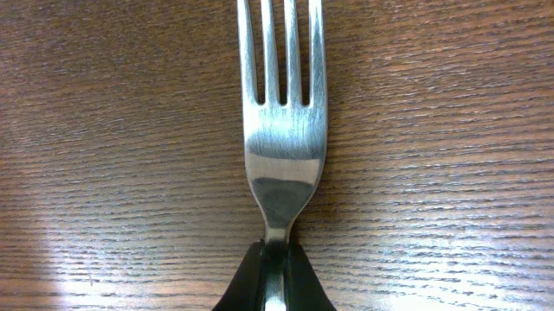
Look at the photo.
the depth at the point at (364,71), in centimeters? Somewhere near 8.3 centimeters.
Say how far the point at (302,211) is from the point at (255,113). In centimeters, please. It's about 3.6 centimeters.
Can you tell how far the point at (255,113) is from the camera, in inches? That's 3.4 inches.
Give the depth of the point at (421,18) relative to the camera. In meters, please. Its depth is about 0.078 meters.
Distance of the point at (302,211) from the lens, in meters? 0.095 meters or so.
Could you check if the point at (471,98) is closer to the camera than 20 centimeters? Yes
